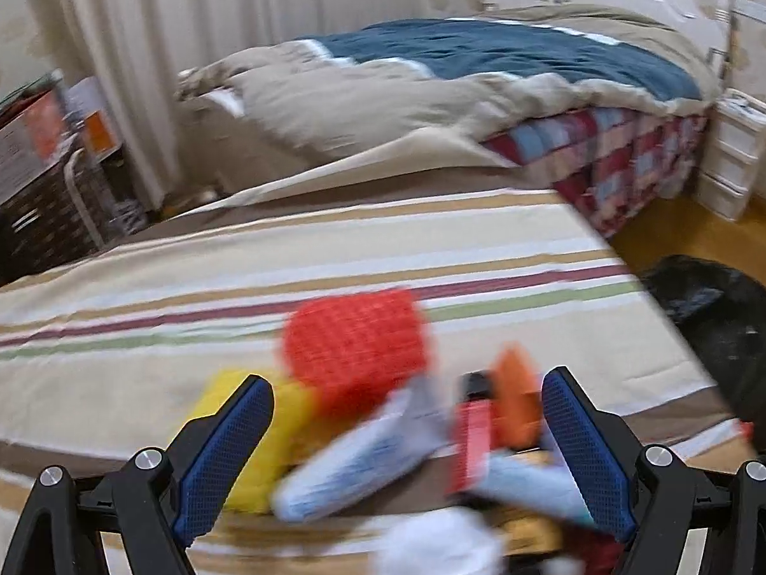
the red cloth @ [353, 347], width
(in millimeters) 69
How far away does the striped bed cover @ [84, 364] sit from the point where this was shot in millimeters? 231
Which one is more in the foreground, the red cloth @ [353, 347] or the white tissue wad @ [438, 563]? white tissue wad
